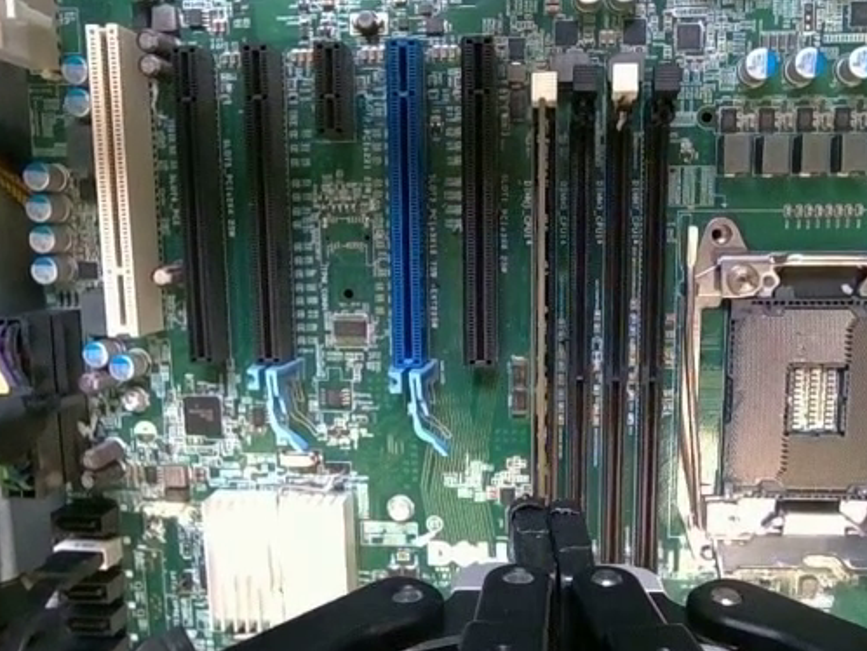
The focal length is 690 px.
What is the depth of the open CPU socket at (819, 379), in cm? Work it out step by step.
Real span ~ 8.1 cm
Endpoints: (818, 534), (821, 252)
Span in the image = sqrt((821 - 818)**2 + (534 - 252)**2) = 282 px
Depth = focal length * real span / span in the image = 690 * 8.1 / 282 = 19.8 cm
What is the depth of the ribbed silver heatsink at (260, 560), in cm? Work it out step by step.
Real span ~ 4.5 cm
Endpoints: (205, 562), (358, 557)
Span in the image = sqrt((358 - 205)**2 + (562 - 557)**2) = 153 px
Depth = focal length * real span / span in the image = 690 * 4.5 / 153 = 20.3 cm
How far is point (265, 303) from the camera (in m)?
0.20
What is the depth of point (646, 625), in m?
0.09
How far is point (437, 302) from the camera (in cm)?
20.0
